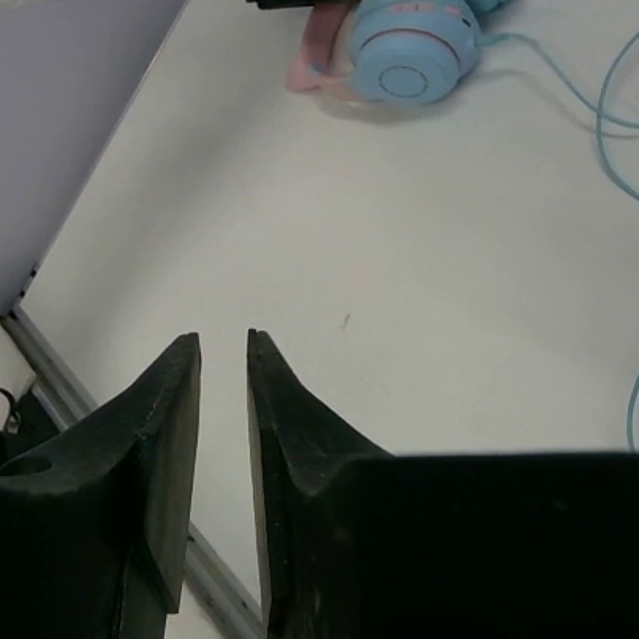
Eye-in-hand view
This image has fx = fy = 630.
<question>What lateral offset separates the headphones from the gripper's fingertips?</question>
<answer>Right 116 millimeters.</answer>
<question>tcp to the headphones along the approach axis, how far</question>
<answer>284 millimeters.</answer>
